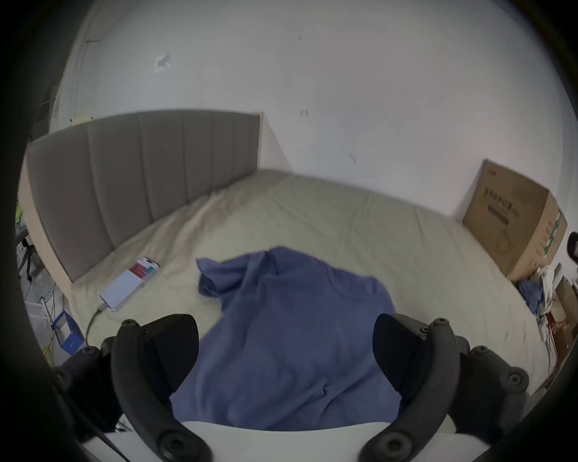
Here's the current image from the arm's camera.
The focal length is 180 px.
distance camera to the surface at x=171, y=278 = 0.310 m
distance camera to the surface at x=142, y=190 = 0.391 m
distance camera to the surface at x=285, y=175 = 1.009 m
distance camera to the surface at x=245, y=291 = 0.294 m
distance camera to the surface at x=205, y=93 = 0.971 m
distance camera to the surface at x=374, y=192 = 0.952 m
